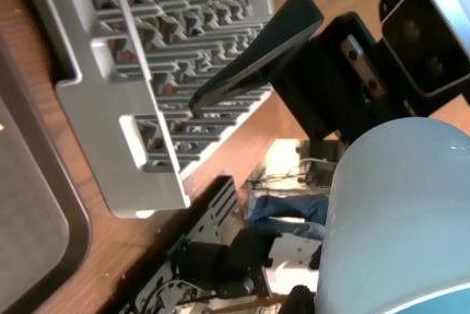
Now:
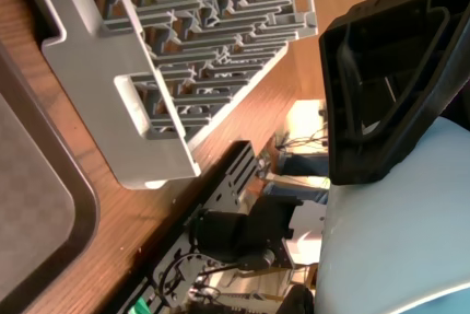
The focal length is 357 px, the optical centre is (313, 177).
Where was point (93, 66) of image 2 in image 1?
[101, 105]
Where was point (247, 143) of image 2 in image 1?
[229, 178]
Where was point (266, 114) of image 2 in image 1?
[248, 151]
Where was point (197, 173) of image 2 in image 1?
[187, 204]
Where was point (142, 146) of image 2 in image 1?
[139, 177]
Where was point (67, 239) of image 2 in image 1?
[59, 261]
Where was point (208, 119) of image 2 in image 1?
[197, 155]
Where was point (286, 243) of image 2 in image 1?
[266, 271]
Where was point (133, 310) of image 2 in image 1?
out of view
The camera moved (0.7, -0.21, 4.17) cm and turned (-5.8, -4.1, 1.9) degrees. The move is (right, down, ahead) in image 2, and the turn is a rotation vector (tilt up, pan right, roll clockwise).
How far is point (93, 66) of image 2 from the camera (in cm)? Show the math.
Same point in image 1: (101, 105)
Lens distortion: small
Corrected for the turn = (101, 105) rotated by (5.8, 4.1, -1.9) degrees = (127, 77)
Disparity in x = 127 - 93 = 34 px
Pixels from centre = 127 - 313 = -186 px
Depth = (focal length * move right - pixels from centre * move ahead) / disparity = (357 * 0.7 - (-186) * 4.17) / 34 = (249.9 - (-775.62)) / 34 = 1025.52 / 34 = 30.2 cm
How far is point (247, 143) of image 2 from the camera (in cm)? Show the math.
Same point in image 1: (229, 178)
Lens distortion: small
Corrected for the turn = (229, 178) rotated by (5.8, 4.1, -1.9) degrees = (255, 144)
Disparity in x = 255 - 247 = 8 px, too small to triangulate
Estimated depth ~ 61.5 cm
